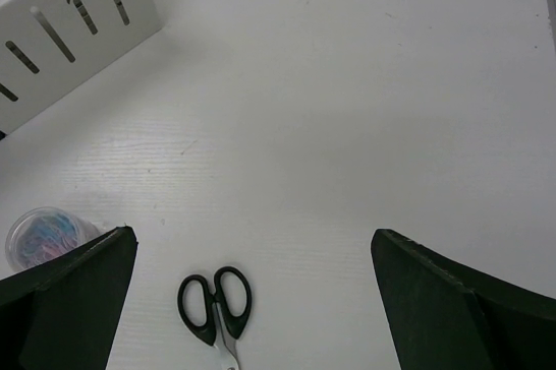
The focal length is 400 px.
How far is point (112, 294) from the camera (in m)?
0.129
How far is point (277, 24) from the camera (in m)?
0.423
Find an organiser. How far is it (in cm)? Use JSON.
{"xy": [54, 17], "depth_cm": 31.4}
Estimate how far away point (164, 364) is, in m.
0.339
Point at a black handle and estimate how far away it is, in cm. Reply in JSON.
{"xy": [235, 324], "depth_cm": 34.2}
